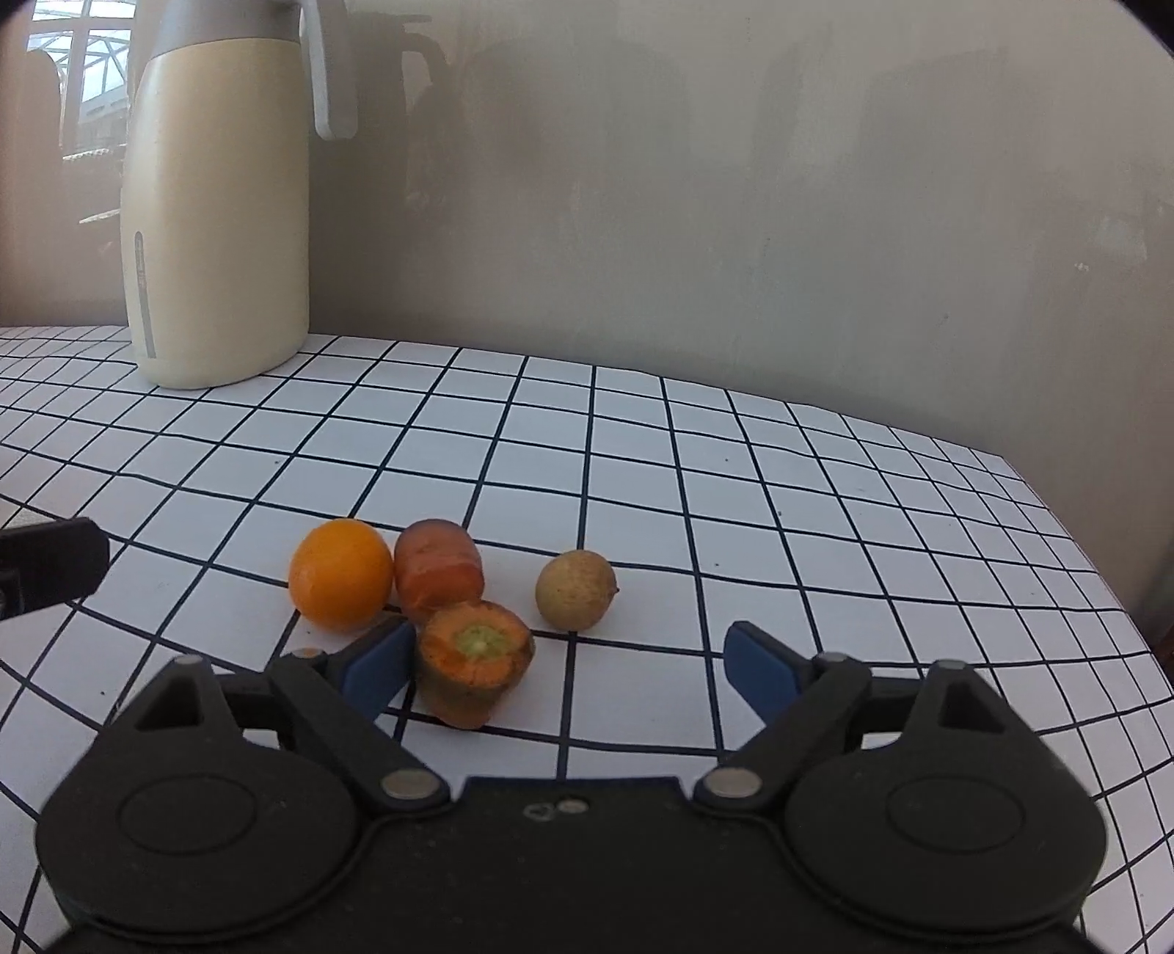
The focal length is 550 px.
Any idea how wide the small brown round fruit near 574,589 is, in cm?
2.5
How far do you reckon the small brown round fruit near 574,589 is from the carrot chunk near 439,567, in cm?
4.3
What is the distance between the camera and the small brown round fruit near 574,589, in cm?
17.1
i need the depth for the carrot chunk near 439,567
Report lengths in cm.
16.3
